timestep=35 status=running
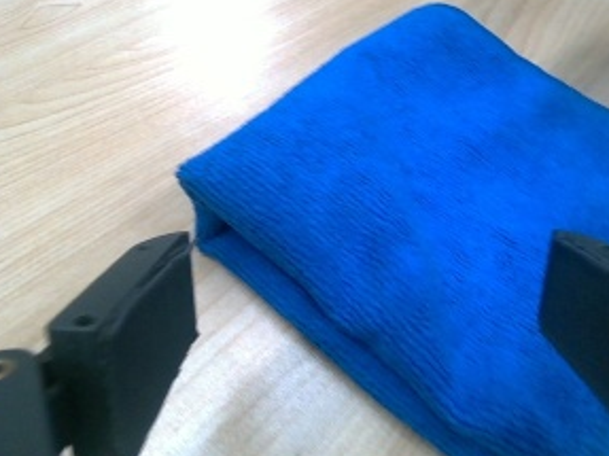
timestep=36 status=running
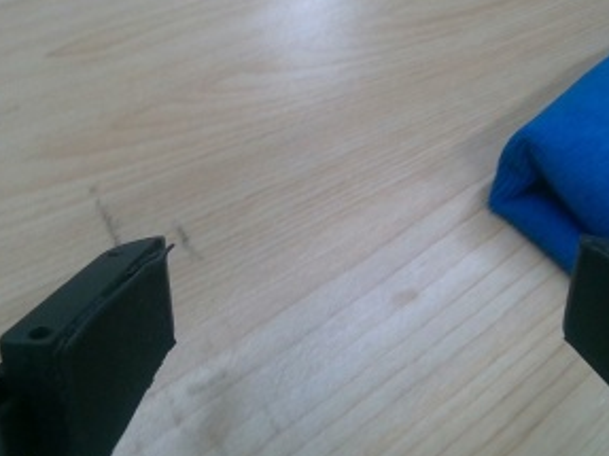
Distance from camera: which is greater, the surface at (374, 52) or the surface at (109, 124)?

The surface at (374, 52) is farther.

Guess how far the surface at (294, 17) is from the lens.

Close to 23.1cm.

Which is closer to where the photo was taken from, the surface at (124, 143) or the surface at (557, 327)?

The closer one is the surface at (557, 327).

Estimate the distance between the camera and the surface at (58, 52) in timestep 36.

That's 21.1cm.

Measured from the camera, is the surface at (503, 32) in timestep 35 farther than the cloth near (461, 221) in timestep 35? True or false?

True

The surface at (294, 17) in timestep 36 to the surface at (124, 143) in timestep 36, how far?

Looks like 10.7cm.

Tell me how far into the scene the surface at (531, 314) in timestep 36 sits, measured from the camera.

I'd estimate 15.4cm.

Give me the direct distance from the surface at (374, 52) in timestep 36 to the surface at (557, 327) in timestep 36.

Straight line: 14.6cm.

